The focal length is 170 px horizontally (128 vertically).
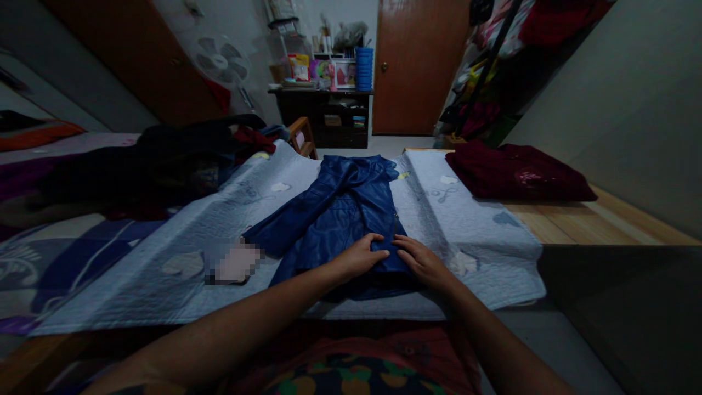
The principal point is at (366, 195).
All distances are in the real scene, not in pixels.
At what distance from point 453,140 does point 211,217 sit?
4.239ft

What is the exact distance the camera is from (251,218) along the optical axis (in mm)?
482

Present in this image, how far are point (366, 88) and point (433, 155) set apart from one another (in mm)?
1289

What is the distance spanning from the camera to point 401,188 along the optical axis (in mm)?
622

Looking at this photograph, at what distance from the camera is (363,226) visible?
44.4cm

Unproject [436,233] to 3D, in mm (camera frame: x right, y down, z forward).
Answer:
(172, 124, 416)

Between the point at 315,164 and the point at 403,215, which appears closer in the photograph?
the point at 403,215

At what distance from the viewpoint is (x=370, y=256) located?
0.298m

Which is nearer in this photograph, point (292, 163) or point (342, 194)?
point (342, 194)

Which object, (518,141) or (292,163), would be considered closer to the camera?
(292,163)

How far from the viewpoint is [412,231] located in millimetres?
461

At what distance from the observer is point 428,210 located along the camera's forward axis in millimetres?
478

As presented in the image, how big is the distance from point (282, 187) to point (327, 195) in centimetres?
25.8

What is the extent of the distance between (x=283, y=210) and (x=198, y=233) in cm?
17.1

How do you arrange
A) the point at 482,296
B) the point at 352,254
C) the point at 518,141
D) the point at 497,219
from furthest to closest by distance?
the point at 518,141, the point at 497,219, the point at 482,296, the point at 352,254

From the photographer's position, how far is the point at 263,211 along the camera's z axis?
513 mm

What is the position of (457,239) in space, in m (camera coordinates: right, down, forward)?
(0.209, 0.135, 0.386)

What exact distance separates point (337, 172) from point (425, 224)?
312mm

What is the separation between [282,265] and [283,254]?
0.033 meters

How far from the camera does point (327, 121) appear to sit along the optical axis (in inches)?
69.67

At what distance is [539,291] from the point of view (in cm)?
34.6

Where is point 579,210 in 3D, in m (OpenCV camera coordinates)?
(0.618, 0.058, 0.489)

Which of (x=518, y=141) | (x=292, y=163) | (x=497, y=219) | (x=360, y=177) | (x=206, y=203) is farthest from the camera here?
(x=518, y=141)
